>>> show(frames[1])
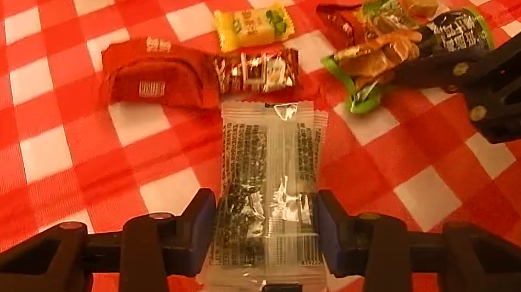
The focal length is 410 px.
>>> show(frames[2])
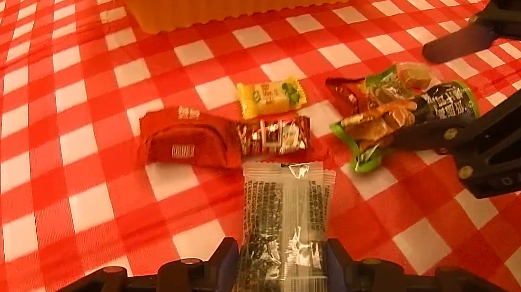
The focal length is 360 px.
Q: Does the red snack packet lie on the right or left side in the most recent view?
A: left
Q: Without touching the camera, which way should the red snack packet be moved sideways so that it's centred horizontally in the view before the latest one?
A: right
